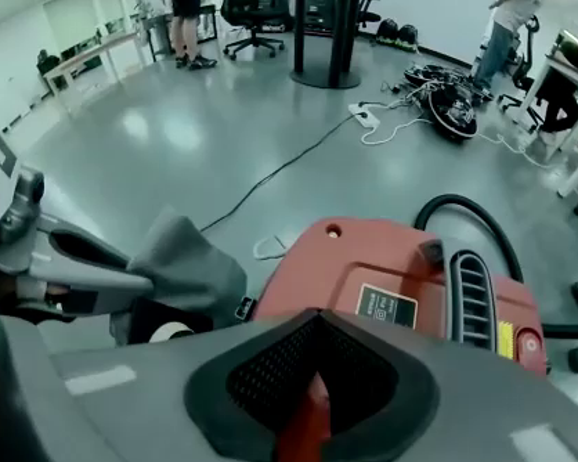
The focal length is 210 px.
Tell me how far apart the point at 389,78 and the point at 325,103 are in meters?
0.886

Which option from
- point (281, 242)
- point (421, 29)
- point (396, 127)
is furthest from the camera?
point (421, 29)

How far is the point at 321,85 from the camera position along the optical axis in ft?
3.923

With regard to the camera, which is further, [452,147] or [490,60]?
[490,60]

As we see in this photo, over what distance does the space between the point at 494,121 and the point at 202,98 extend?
87.69 inches

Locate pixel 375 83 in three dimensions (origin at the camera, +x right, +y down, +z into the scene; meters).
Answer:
(0.635, -1.124, 1.269)

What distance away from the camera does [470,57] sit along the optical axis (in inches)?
74.35

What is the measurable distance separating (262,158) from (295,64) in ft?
3.646

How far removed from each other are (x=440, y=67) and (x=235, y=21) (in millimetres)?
2097

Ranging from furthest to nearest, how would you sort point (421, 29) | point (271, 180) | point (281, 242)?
point (421, 29)
point (271, 180)
point (281, 242)

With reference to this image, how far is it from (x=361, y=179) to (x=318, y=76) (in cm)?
109.1

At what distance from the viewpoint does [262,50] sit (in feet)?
5.896

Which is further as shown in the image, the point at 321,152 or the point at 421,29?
the point at 421,29

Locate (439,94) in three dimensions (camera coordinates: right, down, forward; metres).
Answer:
(0.869, -0.798, 0.878)

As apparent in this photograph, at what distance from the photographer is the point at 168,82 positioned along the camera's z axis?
4.659 feet

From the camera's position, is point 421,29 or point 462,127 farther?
point 421,29

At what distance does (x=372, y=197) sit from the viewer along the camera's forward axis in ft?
2.257

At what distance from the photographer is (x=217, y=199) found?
0.716 metres

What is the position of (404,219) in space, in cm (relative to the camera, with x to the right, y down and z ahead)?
(38.6, -3.4, 63.2)

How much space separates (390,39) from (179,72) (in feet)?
9.849

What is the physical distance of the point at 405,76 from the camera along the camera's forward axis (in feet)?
4.153

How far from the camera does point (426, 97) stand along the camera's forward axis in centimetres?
100.5

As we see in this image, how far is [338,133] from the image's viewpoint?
894 millimetres
